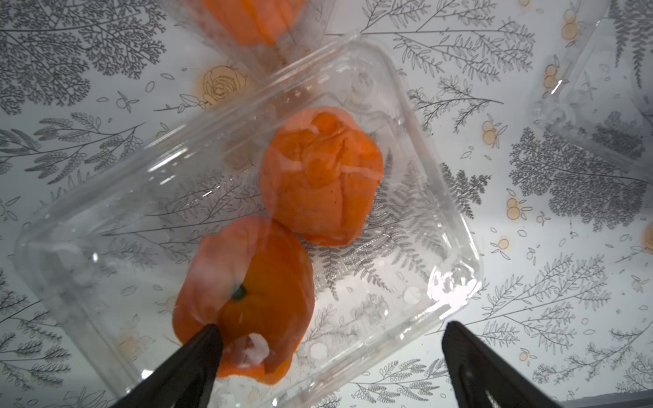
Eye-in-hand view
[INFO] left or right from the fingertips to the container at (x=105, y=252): Left
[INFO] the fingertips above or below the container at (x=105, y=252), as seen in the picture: Below
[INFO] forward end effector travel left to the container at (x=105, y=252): 58 mm
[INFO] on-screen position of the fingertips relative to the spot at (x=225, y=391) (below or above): Above
